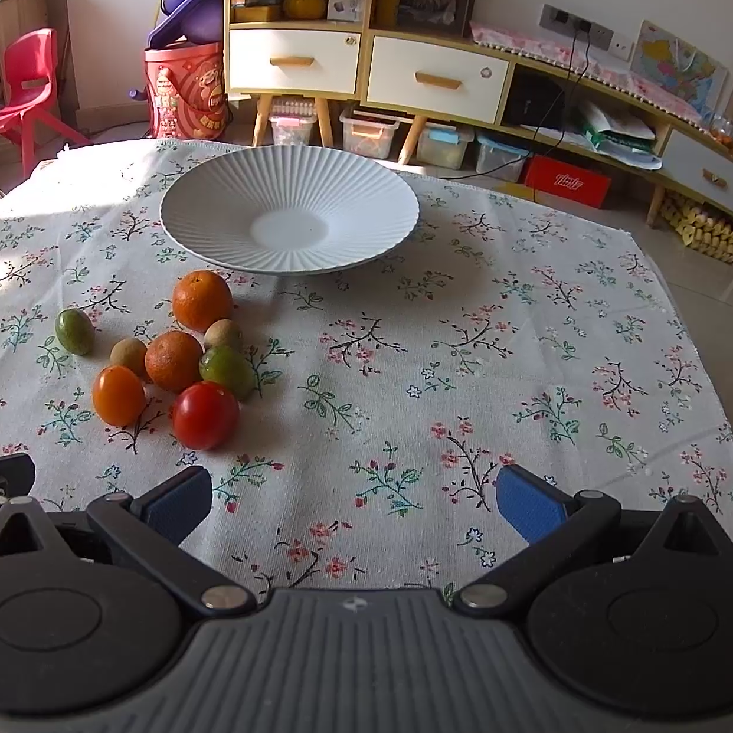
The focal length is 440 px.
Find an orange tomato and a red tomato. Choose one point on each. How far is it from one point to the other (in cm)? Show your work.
Orange tomato: at (118, 395), depth ≈ 22.0 cm
Red tomato: at (204, 415), depth ≈ 21.5 cm
Difference in the image plane ≈ 5.5 cm
Depth difference = 22.0 - 21.5 = 0.5 cm
Straight-line distance = √(difference in the image plane² + depth difference²) = √(5.5² + 0.5²) = 5.5 cm
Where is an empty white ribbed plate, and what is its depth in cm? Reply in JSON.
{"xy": [290, 209], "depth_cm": 38.4}
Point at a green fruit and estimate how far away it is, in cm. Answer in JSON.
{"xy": [228, 370], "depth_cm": 24.1}
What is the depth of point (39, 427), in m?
0.22
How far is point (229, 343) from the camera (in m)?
0.26
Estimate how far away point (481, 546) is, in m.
0.21
